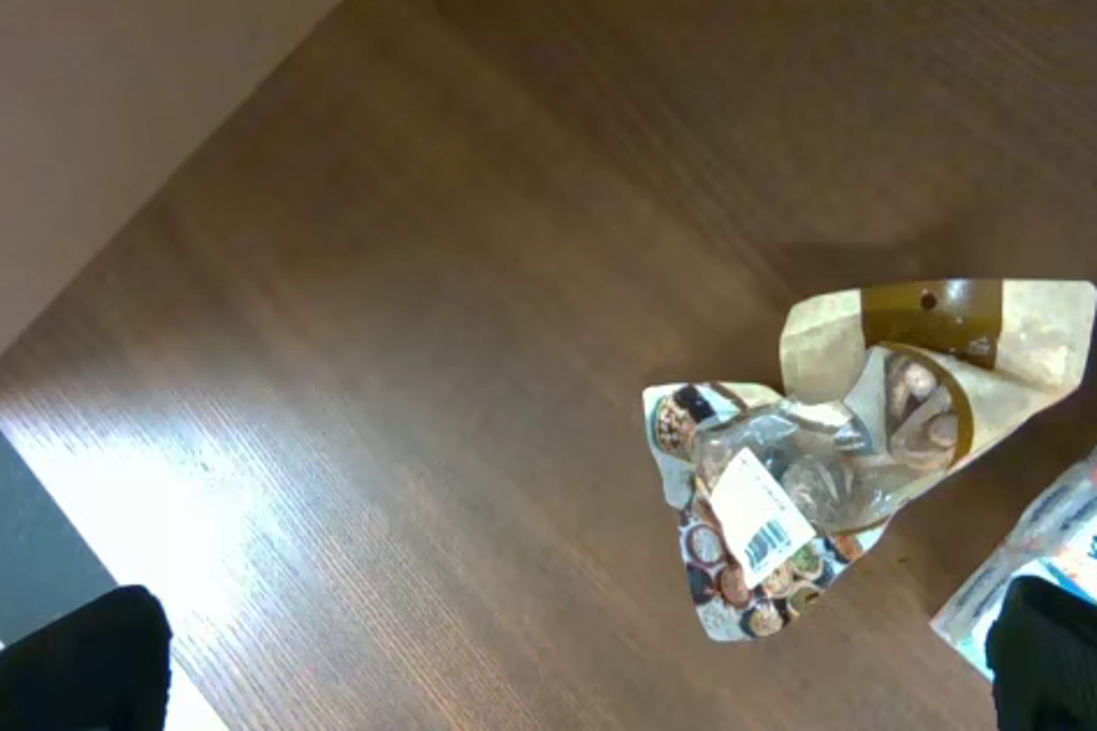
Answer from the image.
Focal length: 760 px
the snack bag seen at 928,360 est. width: 10.5 centimeters
